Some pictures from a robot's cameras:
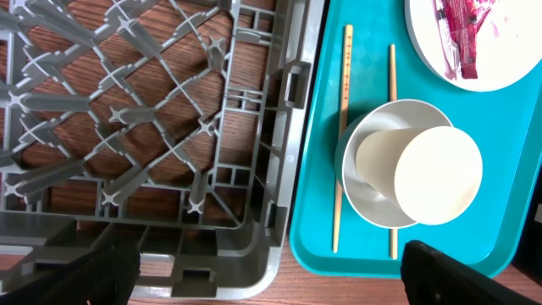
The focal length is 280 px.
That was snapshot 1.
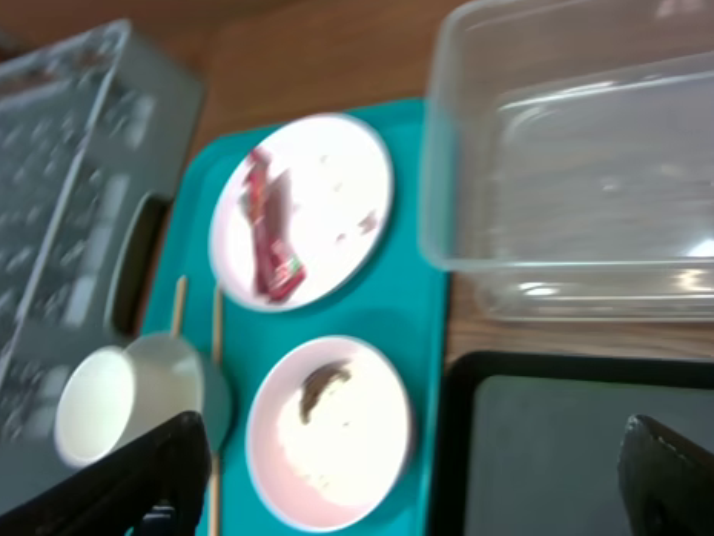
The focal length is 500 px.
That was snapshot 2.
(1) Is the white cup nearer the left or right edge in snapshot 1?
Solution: right
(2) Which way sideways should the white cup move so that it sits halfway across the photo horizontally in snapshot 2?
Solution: right
